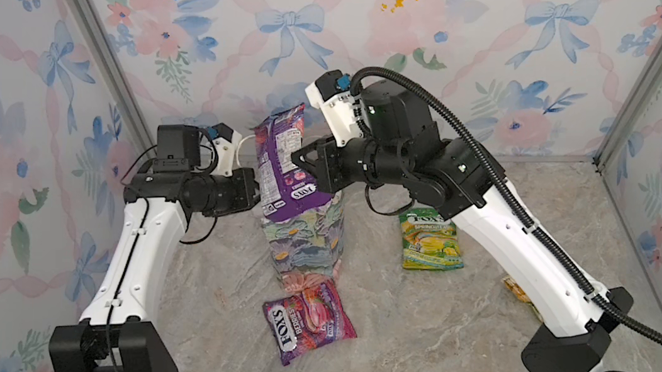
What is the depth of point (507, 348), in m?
0.913
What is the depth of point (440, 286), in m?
1.000
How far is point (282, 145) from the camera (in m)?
0.694
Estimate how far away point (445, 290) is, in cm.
99.3
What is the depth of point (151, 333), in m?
0.445
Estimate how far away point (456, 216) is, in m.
0.519
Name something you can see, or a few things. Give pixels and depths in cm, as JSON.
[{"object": "purple Fox's candy bag", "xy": [311, 317], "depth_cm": 91.2}]
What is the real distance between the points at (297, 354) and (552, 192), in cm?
73.3
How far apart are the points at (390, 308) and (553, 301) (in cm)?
50.7
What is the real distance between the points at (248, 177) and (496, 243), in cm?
40.8
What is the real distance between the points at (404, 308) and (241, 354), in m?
0.337
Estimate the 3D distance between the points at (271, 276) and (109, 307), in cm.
54.5
